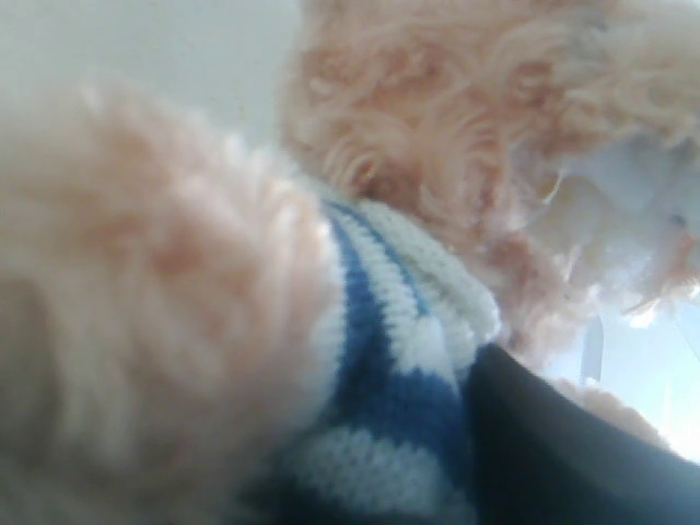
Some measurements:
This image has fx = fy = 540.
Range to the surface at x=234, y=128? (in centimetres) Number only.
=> 27.8
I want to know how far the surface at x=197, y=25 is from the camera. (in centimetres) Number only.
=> 27.0
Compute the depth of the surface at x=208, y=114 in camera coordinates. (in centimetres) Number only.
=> 26.8
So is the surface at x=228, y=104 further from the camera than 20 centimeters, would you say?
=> yes
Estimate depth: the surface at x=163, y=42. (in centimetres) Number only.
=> 25.4
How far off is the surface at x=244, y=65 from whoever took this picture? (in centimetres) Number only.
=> 29.0
